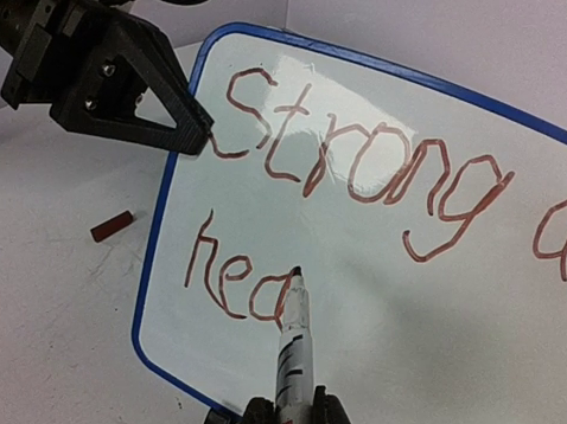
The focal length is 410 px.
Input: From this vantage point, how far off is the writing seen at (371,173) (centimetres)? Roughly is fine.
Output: Maybe 17cm.
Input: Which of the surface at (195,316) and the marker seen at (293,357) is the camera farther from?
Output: The surface at (195,316).
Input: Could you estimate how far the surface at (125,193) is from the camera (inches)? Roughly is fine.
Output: It's 15in away.
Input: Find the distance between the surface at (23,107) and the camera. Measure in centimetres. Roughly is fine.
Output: Estimated at 49cm.
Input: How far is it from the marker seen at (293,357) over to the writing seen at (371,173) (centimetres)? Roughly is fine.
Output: The distance is about 9cm.
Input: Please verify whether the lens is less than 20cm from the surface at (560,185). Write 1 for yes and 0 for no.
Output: 1
